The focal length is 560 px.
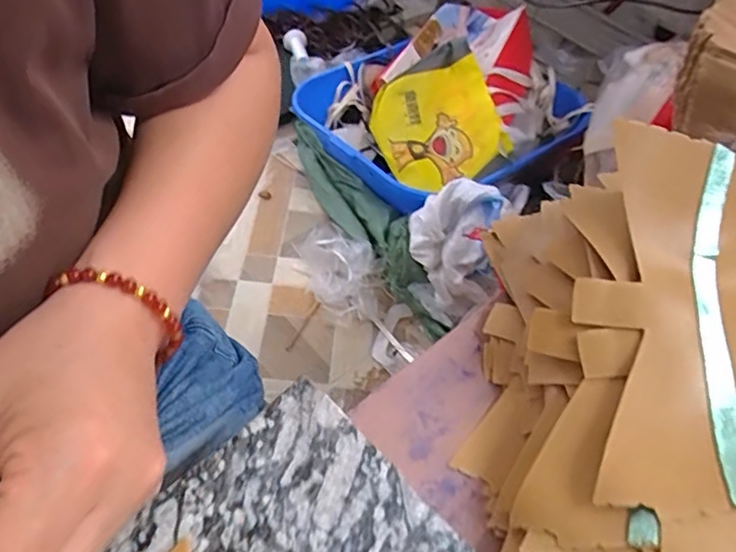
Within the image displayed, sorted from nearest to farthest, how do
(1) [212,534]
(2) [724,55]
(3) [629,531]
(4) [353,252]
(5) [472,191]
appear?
1. (3) [629,531]
2. (1) [212,534]
3. (2) [724,55]
4. (5) [472,191]
5. (4) [353,252]

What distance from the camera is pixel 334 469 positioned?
0.827 feet

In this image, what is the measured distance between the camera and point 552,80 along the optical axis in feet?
4.474

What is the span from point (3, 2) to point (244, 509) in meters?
0.208

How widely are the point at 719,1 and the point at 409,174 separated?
85.9cm

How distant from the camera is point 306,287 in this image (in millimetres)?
1164

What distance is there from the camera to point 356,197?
1271 millimetres

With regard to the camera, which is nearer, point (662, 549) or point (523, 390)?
point (662, 549)

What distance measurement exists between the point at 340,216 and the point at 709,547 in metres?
1.101

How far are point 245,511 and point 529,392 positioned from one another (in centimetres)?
14.1

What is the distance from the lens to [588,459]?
23.2 cm

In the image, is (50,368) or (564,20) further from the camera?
(564,20)

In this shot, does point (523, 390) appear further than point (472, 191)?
No

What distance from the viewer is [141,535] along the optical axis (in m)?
0.231

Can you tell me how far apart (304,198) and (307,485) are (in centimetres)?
111.6

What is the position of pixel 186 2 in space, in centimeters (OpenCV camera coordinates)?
(-8.3, -12.5, 24.9)

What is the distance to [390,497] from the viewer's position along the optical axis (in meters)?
0.246

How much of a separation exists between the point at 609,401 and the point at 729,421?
0.043 m

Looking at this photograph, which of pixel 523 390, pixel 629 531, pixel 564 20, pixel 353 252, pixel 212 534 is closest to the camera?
pixel 629 531

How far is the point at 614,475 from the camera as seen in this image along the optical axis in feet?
0.708

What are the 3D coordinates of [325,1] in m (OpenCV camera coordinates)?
(-0.135, -0.862, 1.712)

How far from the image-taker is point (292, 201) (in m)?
1.327

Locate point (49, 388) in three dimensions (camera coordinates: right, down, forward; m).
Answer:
(-0.101, 0.036, 0.178)
